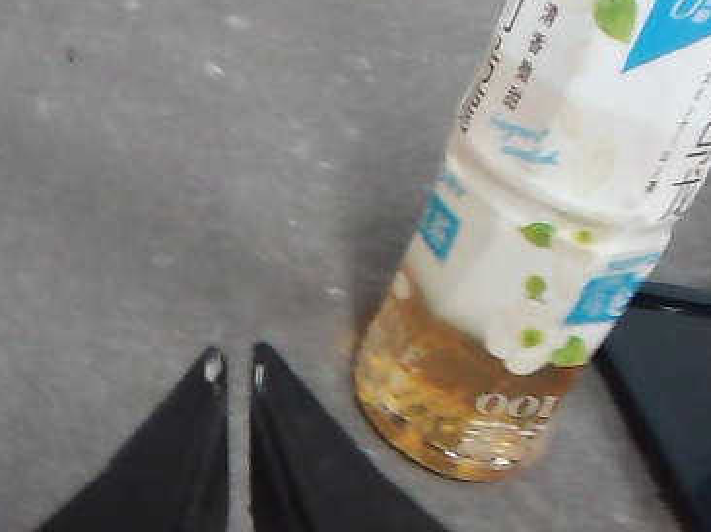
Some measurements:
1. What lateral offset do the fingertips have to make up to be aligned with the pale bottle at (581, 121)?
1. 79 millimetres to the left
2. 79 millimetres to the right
2. 79 millimetres to the right
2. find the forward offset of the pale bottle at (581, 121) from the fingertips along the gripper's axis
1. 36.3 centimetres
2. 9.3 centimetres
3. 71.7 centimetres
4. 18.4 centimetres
2. 9.3 centimetres
